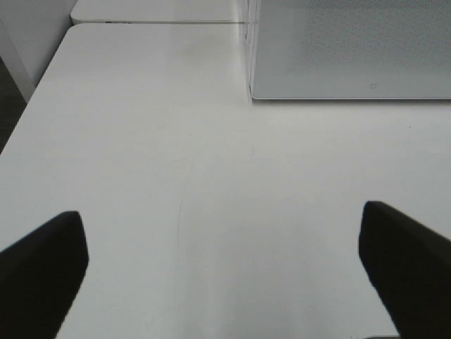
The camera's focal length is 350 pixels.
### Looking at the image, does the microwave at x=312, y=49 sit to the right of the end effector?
yes

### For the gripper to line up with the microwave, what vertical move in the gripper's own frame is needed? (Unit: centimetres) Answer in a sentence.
On the wrist cam picture, the microwave is away from where the fingers aim, vertically, by 3.6 centimetres up.

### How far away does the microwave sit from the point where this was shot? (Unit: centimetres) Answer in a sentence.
The distance from the camera to the microwave comes out to 49.1 centimetres.

